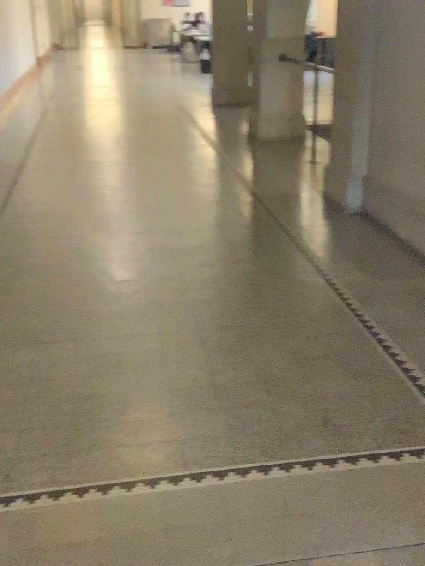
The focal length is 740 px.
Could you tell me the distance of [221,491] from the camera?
2459 millimetres

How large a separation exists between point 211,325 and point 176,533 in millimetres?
1583

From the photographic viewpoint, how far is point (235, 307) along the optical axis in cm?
395

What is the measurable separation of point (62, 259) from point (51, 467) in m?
2.30

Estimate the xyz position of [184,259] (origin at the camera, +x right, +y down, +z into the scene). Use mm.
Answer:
(-182, -149, 4711)

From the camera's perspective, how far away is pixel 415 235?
4729 millimetres

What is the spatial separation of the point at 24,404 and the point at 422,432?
5.21 feet

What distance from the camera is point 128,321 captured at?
150 inches

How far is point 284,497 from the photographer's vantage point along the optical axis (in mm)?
2414

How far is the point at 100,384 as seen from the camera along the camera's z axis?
318 cm

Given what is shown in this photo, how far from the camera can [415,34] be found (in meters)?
4.59

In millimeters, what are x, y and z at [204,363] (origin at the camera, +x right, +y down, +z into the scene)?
(-36, 366, 3348)

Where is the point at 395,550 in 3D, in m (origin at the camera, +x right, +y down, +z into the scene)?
(0.54, 0.79, 2.16)

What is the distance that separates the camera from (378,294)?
4091 mm

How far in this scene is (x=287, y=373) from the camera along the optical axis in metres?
3.24
